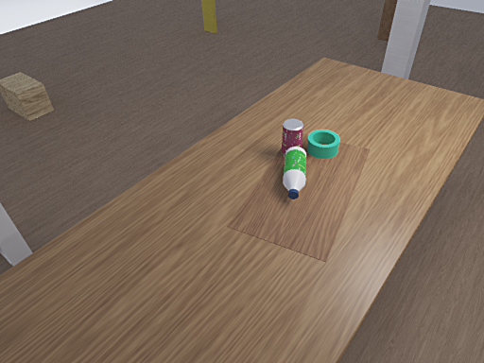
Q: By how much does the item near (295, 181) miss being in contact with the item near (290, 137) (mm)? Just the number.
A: 16
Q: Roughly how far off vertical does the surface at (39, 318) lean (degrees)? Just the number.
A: 90
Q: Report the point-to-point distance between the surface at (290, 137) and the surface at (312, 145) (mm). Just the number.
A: 92
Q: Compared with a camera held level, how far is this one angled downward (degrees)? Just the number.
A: 41
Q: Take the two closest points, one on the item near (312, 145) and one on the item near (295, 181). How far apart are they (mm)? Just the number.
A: 49
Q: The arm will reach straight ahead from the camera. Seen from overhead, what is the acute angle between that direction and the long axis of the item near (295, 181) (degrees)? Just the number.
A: 10
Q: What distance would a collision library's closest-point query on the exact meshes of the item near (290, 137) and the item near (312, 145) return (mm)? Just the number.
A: 26
